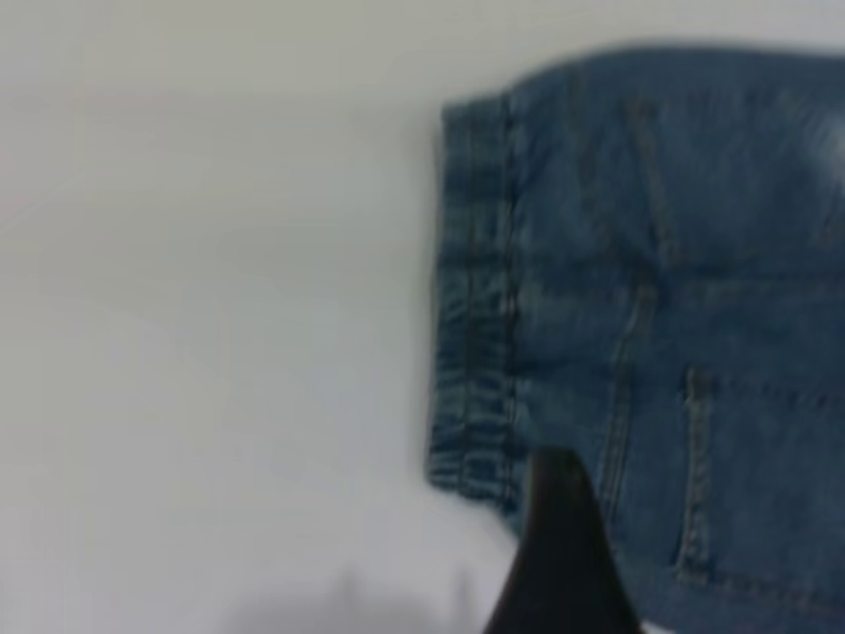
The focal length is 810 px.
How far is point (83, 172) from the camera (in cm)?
48.5
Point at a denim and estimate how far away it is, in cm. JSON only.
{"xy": [641, 260], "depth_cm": 46.1}
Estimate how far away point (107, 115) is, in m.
0.501
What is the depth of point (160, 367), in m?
0.441
